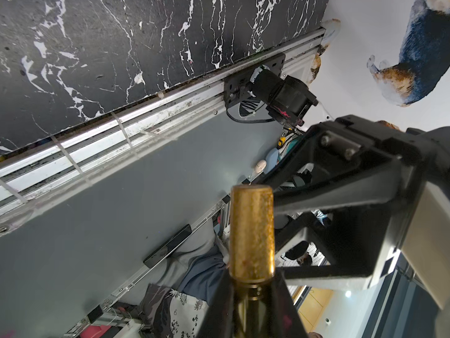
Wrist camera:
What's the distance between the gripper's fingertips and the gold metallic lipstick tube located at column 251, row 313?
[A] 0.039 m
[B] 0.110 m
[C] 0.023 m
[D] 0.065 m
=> C
